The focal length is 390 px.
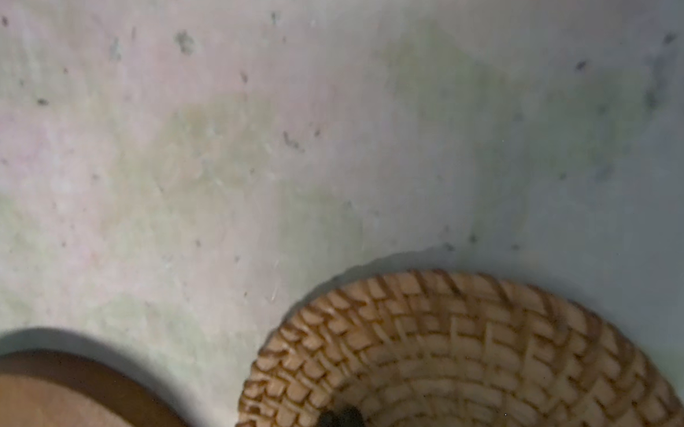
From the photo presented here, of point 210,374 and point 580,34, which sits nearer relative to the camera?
point 580,34

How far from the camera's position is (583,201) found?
79 mm

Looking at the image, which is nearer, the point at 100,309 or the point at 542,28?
the point at 542,28

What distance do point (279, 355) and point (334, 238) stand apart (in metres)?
0.03

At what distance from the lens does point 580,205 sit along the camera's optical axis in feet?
0.26

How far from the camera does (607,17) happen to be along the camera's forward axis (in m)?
0.07

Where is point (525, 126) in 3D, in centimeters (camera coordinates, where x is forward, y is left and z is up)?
(7.7, -3.6, 1.6)

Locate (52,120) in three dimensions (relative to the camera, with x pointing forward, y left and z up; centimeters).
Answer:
(9.5, 7.2, 2.2)

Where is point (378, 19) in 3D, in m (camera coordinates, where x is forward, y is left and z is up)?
(0.077, -0.007, 0.036)

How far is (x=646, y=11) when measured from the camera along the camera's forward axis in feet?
0.23

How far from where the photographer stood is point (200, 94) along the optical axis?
8.7 cm

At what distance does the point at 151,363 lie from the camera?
0.353ft

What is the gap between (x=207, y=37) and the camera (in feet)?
0.27

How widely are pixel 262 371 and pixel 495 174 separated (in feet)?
0.23

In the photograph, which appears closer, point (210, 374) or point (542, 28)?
point (542, 28)

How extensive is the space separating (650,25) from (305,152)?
0.220ft

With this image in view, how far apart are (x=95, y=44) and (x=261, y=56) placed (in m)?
0.04

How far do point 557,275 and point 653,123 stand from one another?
3.2 centimetres

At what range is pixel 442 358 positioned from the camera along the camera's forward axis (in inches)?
3.44

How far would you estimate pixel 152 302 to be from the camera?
102 millimetres

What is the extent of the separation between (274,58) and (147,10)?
0.03m
